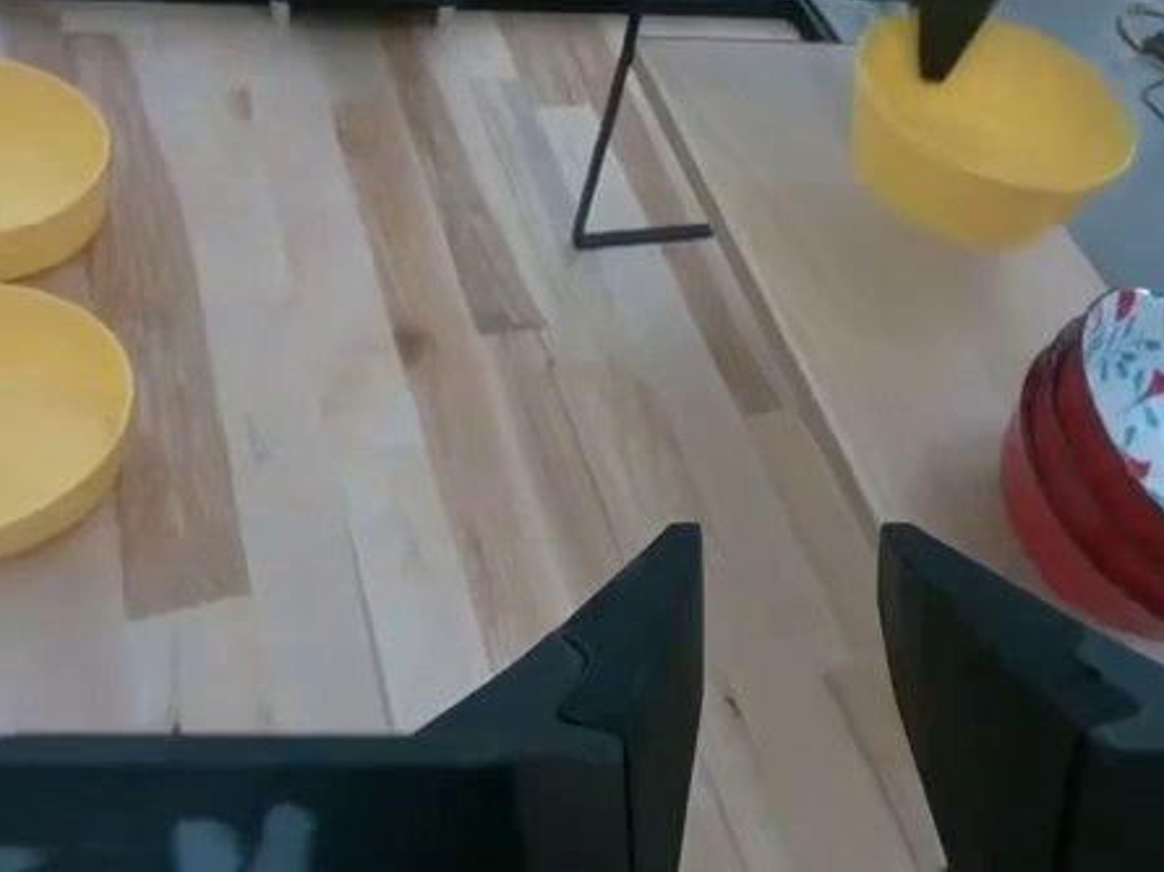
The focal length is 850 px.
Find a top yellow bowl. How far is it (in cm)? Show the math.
Pixel: (987, 150)
Endpoints: (853, 127), (1134, 142)
Apparent size = √((1134 − 853)² + (142 − 127)²) = 281 px
Real size ≈ 11.6 cm
Distance from the camera = focal length × real size / apparent size = 850 × 11.6 / 281 = 35.1 cm
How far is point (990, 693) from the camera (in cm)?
7.3
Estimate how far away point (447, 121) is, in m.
0.56
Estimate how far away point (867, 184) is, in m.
0.35
